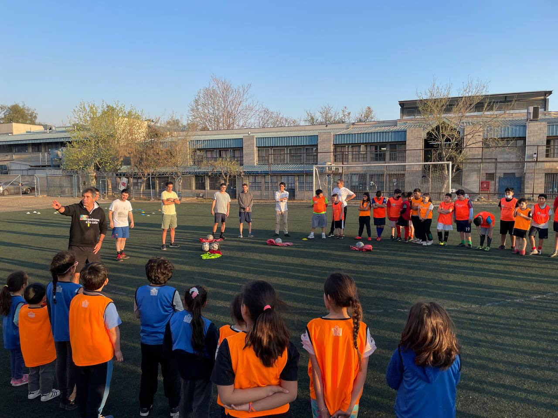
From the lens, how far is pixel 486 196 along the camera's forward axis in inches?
1158

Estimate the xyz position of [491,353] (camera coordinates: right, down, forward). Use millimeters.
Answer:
(2617, 1776, 4551)

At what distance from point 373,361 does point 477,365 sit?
1.18 m

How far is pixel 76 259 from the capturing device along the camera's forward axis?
246 inches

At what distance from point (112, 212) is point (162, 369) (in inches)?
280

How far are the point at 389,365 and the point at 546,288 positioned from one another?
6339 mm

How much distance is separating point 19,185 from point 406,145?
131 feet

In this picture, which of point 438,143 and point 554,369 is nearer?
point 554,369

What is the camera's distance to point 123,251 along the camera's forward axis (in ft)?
33.9

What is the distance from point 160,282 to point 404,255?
26.0 feet

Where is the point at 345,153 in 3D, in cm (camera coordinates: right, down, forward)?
(657, -546, 3638)

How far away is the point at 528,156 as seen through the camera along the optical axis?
31.1 metres

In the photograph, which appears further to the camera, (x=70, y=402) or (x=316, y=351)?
(x=70, y=402)

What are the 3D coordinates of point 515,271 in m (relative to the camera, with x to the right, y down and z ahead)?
(5.28, 1.41, 8.29)

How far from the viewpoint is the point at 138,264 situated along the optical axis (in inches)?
362

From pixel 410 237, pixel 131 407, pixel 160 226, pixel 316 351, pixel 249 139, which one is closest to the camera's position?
pixel 316 351

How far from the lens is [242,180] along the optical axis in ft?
124

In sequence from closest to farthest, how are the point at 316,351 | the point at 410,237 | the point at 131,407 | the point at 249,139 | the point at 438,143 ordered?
the point at 316,351 < the point at 131,407 < the point at 410,237 < the point at 438,143 < the point at 249,139

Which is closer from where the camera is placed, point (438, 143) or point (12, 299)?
point (12, 299)

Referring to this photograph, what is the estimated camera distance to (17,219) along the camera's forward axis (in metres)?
19.2

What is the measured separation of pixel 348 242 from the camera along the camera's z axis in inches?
475

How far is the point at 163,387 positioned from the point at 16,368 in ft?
5.18

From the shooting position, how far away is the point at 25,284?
4035 mm
